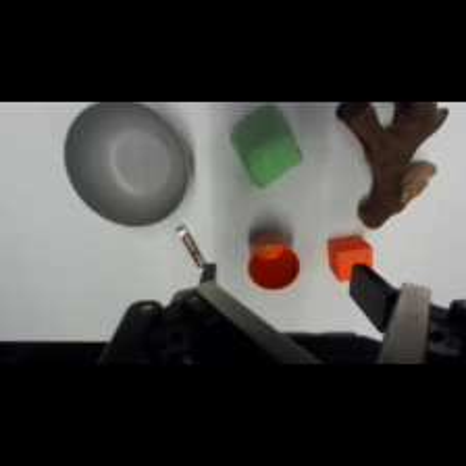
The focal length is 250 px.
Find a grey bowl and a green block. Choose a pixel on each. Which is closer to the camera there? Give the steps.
Grey bowl: pixel (121, 159), depth ~ 39.8 cm
Green block: pixel (265, 144), depth ~ 35.3 cm
Depths: 35.3 < 39.8
Closer: green block
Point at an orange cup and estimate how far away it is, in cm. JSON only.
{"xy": [273, 265], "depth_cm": 43.7}
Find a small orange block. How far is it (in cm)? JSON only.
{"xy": [344, 252], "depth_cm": 40.3}
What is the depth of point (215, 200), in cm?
42.6
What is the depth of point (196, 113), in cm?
37.6
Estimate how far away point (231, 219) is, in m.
0.44
